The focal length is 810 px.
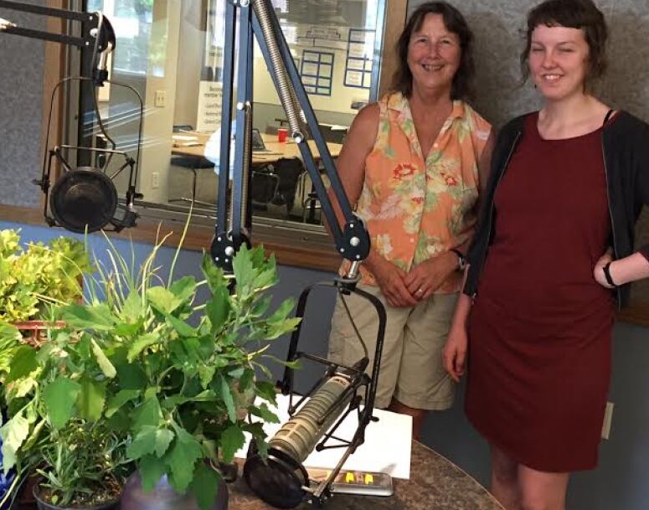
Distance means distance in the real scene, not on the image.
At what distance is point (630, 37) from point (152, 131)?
1537 millimetres

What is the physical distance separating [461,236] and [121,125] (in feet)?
4.42

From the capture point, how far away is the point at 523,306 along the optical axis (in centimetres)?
192

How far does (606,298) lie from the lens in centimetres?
190

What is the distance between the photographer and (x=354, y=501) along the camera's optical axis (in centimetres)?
118

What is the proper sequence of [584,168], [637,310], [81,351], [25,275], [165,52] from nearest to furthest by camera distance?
[81,351] → [25,275] → [584,168] → [637,310] → [165,52]

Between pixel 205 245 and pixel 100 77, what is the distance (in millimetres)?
1369

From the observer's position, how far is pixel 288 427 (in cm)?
106

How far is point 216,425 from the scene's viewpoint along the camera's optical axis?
3.00ft

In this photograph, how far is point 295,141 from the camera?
3.63ft

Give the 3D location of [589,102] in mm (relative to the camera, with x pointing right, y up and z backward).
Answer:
(614, 353, -1889)

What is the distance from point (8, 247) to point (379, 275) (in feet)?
3.55

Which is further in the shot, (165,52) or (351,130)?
(165,52)

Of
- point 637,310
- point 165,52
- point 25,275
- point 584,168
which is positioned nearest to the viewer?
point 25,275

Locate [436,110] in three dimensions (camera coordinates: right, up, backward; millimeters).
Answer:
(291, 374, -2110)

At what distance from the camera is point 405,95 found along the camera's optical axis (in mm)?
2114

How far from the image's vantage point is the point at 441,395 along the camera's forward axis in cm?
218

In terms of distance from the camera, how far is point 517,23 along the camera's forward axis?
231cm

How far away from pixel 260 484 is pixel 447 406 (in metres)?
1.22

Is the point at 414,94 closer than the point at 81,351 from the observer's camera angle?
No

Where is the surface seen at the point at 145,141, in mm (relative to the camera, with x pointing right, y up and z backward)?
(-616, 392, -2782)

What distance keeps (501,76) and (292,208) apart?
786mm

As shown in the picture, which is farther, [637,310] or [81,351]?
[637,310]
